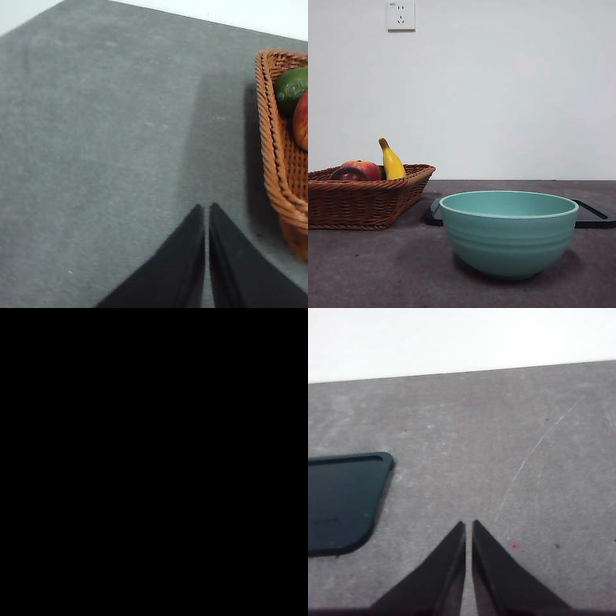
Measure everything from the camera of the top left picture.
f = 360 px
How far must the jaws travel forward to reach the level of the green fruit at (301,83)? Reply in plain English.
The gripper's remaining advance to be level with the green fruit at (301,83) is 272 millimetres.
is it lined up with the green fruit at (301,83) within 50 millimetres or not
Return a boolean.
False
